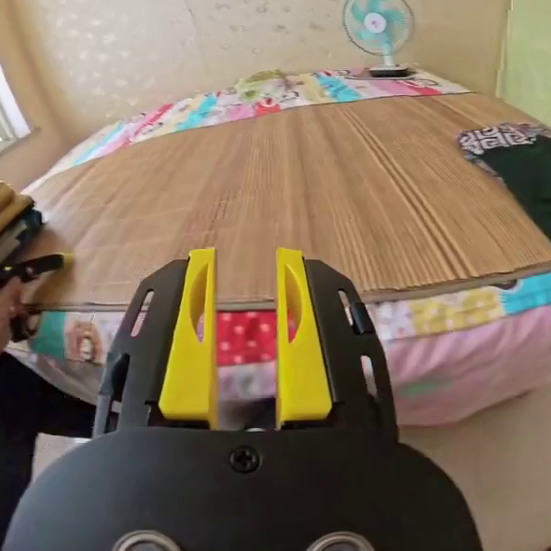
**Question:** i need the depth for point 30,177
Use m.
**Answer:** I'd say 1.378 meters.

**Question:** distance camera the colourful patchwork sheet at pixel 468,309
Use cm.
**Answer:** Close to 26.2 centimeters.

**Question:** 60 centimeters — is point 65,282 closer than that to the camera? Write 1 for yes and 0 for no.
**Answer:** 1

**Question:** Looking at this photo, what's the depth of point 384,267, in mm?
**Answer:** Approximately 325 millimeters.

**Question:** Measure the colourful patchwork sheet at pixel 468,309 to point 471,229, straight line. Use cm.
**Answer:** Around 15.3 centimeters.

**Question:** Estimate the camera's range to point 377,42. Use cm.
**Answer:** Approximately 105.0 centimeters.

